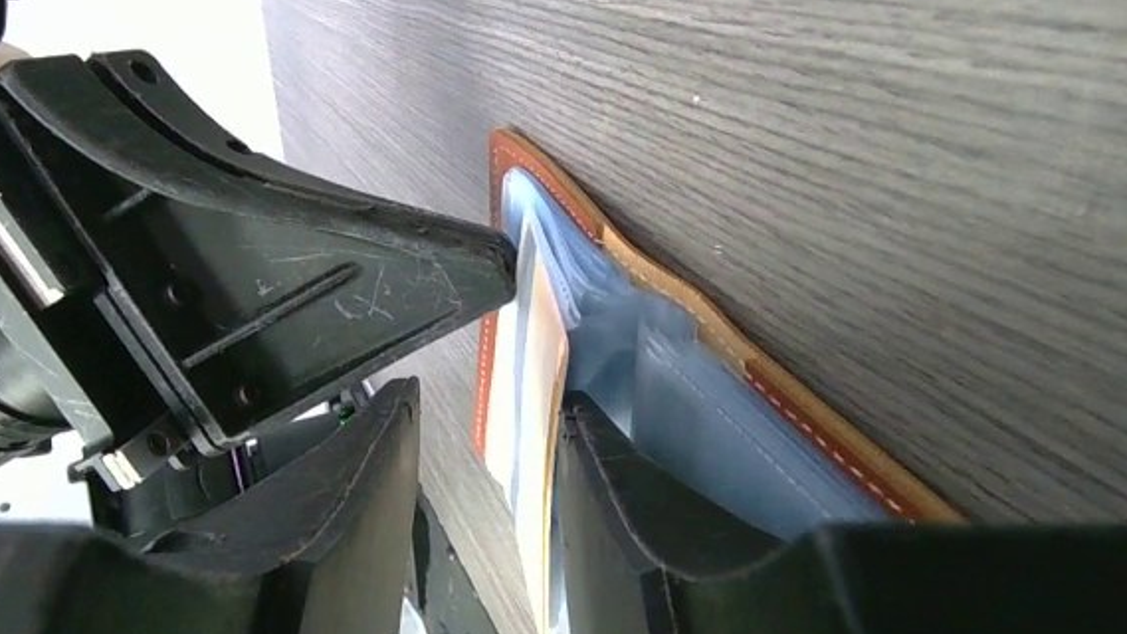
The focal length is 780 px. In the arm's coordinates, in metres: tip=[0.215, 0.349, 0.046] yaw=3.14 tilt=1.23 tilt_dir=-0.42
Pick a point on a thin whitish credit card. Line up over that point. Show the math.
Thin whitish credit card: pixel (531, 345)
Spot straight below the gripper: (623, 374)
Error right in the picture: about -0.020 m
Error up in the picture: about -0.001 m
Picture right, in the arm's axes = (cos(yaw), sin(yaw)) = (cos(3.14), sin(3.14)) = (-1.000, 0.002)
Picture up, in the arm's axes = (-sin(yaw), cos(yaw)) = (-0.002, -1.000)
Move = error right * picture right + error up * picture up = -0.020 * (-1.000, 0.002) + (-0.001) * (-0.002, -1.000) = (0.020, 0.001) m
Target = tip + move = (0.215, 0.349) + (0.020, 0.001) = (0.235, 0.350) m
Length of the move = sqrt(0.020^2 + 0.001^2) = 0.02002 m
Lined up already (within 0.02 m)? 0.02002 >= 0.02, so no
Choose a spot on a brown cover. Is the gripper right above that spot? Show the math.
Brown cover: pixel (898, 490)
Spot straight below the gripper: (623, 374)
Error right in the picture: about 0.065 m
Error up in the picture: about 0.022 m (measured in the arm's xy plane; from this camera angle, the point appears below the landing spot)
Picture right, in the arm's axes = (cos(yaw), sin(yaw)) = (cos(3.14), sin(3.14)) = (-1.000, 0.002)
Picture up, in the arm's axes = (-sin(yaw), cos(yaw)) = (-0.002, -1.000)
Move = error right * picture right + error up * picture up = 0.065 * (-1.000, 0.002) + 0.022 * (-0.002, -1.000) = (-0.065, -0.022) m
Target = tip + move = (0.215, 0.349) + (-0.065, -0.022) = (0.150, 0.327) m
Length of the move = sqrt((-0.065)^2 + (-0.022)^2) = 0.069 m
Lined up (within 0.02 m)? 0.069 >= 0.02, so no
